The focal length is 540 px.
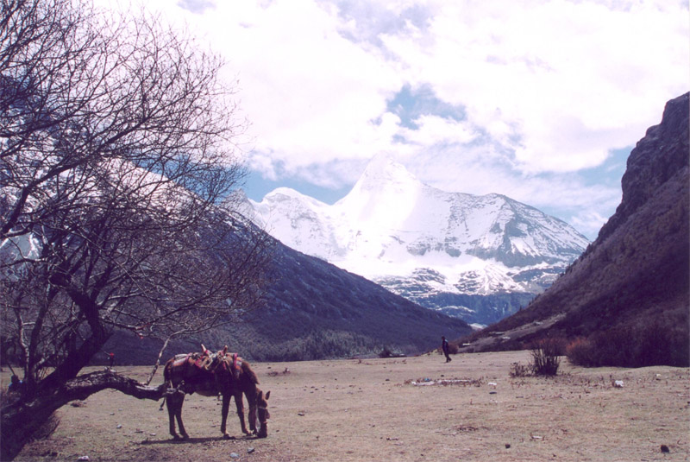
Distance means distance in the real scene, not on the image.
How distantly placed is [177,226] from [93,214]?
107cm

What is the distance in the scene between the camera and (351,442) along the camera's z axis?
8.28 meters

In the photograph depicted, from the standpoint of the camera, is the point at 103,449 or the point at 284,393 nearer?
the point at 103,449

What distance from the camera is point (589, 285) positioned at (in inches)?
1914

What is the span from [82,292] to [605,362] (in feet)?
57.7

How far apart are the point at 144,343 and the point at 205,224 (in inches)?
2542

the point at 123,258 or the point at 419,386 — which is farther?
the point at 419,386

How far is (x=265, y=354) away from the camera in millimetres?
79188

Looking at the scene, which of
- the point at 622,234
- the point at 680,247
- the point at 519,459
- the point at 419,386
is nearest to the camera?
the point at 519,459

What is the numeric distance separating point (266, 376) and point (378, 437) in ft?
65.2

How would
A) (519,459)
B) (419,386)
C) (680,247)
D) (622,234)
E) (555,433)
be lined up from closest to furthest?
1. (519,459)
2. (555,433)
3. (419,386)
4. (680,247)
5. (622,234)

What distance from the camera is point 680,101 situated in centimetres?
6047

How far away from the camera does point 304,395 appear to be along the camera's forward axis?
16.8m

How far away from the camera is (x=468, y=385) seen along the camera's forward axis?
1566cm

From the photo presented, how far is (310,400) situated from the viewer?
15281mm

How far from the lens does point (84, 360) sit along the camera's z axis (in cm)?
858

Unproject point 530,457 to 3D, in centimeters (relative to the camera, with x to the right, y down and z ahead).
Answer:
(233, 284, 678)

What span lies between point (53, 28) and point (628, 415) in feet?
33.7

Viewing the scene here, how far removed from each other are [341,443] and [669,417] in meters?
5.23

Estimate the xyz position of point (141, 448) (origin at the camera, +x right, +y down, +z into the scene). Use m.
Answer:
(-3.17, 3.40, 8.43)

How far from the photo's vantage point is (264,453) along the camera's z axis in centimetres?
770

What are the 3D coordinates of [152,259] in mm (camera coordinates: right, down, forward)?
(-2986, 441, 8359)

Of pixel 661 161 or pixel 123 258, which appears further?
pixel 661 161
